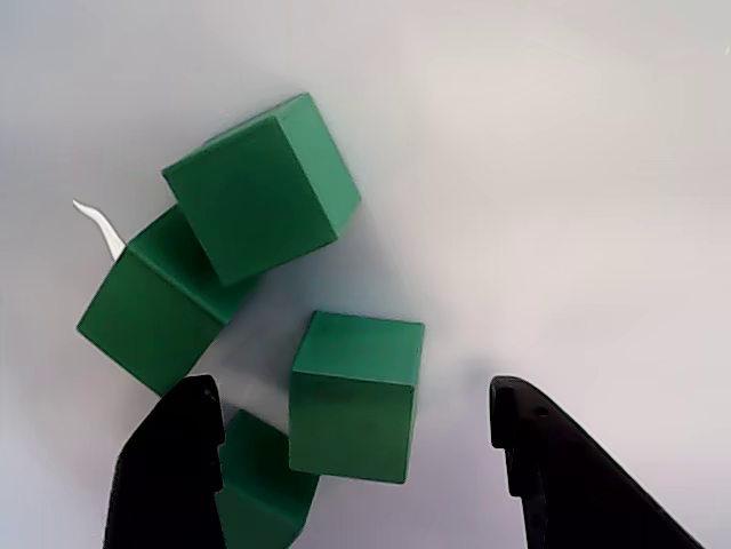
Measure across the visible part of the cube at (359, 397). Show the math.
Actual span ≈ 2.1 cm
Edges: (290, 389), (415, 404)
Span in pixels = sqrt((415 - 290)^2 + (404 - 389)^2) = 126 px
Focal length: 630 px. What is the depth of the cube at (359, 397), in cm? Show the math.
Depth = focal length * actual span / span in pixels = 630 * 2.1 / 126 = 10.5 cm
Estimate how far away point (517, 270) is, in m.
0.11
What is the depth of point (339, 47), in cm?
10.0
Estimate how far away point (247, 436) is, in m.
0.12
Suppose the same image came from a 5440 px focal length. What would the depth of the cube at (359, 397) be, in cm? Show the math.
Depth = focal length * actual span / span in pixels = 5440 * 2.1 / 126 = 90.7 cm
